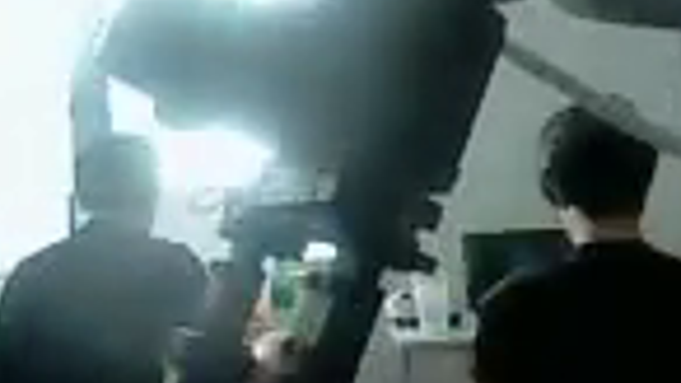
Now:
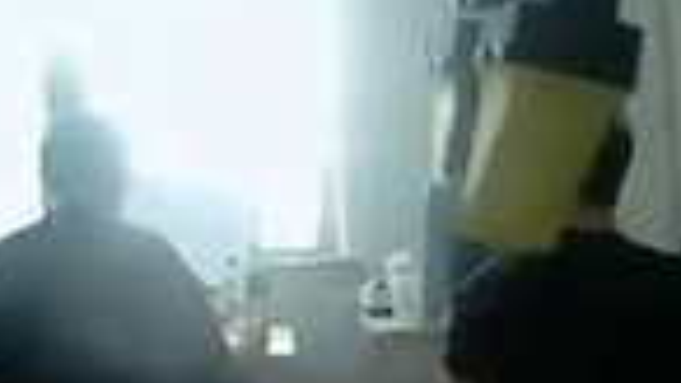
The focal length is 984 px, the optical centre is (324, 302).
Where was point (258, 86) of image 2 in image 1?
hidden
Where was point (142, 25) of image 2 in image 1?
hidden
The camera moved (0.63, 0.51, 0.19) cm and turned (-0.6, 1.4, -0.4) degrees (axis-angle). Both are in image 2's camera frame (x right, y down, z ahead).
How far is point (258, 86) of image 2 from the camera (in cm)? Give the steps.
Same point in image 1: hidden, so can't triangulate
Depth by eye ≈ 279.6 cm
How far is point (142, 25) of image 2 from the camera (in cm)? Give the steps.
Same point in image 1: hidden, so can't triangulate
Depth by eye ≈ 277.3 cm
